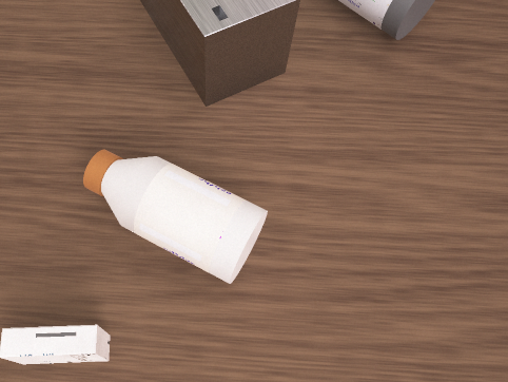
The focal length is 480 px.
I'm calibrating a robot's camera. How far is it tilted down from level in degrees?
64
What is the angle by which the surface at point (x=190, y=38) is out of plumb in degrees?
0
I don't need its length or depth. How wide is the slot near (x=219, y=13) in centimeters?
0.7
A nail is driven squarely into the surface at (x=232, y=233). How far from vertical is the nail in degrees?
13
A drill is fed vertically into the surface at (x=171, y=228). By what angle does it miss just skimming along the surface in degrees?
45
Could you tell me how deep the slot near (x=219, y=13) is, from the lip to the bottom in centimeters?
0.9
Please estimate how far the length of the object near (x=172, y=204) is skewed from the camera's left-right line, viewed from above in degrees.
27
